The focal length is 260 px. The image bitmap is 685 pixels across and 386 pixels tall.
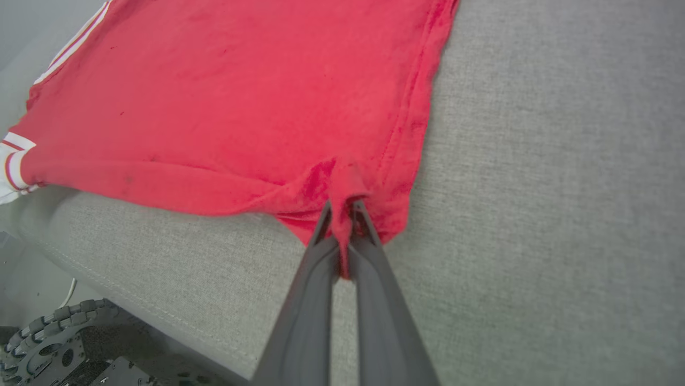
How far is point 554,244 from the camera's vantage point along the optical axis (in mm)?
118

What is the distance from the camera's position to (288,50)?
19.3 cm

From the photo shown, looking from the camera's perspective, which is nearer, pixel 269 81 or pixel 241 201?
pixel 241 201

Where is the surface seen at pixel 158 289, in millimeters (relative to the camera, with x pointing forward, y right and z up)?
(165, -118, -64)

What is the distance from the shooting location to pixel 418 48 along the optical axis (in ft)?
0.544

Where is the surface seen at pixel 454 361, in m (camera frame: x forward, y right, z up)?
(0.114, 0.050, -0.076)

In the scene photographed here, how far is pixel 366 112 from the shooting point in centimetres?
15.2

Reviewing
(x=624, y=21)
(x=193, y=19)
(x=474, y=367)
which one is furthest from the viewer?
(x=193, y=19)

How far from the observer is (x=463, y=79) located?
156 millimetres

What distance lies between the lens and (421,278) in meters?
0.127

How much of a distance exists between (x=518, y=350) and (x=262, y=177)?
0.152m

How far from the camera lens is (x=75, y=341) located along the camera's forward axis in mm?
377

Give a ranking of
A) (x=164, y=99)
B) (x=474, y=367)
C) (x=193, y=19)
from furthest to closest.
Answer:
(x=193, y=19), (x=164, y=99), (x=474, y=367)

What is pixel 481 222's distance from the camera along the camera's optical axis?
12.8cm

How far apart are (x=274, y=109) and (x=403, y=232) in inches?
4.45

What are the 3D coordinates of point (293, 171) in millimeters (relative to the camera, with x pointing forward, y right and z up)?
(150, -27, 11)

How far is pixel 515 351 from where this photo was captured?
0.359ft

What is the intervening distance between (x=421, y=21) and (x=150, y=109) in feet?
0.699

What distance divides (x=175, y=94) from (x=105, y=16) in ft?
0.696

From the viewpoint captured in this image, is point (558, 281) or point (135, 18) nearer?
point (558, 281)

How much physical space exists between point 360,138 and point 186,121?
0.130 metres

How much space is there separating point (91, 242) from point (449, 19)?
0.300 m

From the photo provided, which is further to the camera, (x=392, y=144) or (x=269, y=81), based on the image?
(x=269, y=81)
